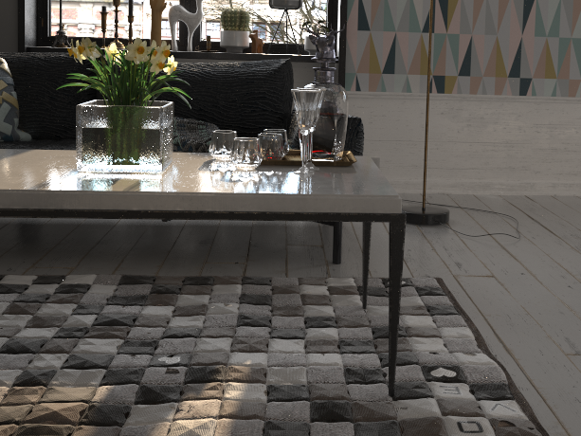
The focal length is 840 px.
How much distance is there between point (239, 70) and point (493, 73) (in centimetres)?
178

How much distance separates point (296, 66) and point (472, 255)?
205 cm

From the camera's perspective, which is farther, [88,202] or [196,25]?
[196,25]

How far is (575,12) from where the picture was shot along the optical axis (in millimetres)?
4744

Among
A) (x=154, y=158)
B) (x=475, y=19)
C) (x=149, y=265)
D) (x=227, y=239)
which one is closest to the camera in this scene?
(x=154, y=158)

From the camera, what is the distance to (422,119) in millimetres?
4863

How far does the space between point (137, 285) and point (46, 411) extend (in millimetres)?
999

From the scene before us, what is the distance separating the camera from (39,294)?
9.37 ft

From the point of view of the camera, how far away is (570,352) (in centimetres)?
241

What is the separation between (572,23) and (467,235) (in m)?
1.76

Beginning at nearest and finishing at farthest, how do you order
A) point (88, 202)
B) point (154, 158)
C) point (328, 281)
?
point (88, 202) → point (154, 158) → point (328, 281)

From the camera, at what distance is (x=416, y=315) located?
2.68 metres

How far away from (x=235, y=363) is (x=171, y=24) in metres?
3.01

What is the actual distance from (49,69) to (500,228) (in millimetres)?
2199

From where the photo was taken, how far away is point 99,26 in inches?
1373

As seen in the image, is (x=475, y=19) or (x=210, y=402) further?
(x=475, y=19)

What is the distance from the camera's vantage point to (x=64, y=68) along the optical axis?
12.2ft

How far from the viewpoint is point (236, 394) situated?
2072 millimetres

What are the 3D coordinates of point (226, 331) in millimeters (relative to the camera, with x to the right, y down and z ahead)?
(-185, 326, 2525)

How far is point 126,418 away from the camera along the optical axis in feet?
6.47

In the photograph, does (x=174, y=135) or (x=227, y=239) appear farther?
(x=227, y=239)

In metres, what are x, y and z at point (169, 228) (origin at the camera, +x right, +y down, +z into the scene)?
(-0.55, 0.04, 3.92)

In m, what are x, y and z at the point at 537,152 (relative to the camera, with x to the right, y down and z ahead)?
(1.48, -0.39, 4.91)
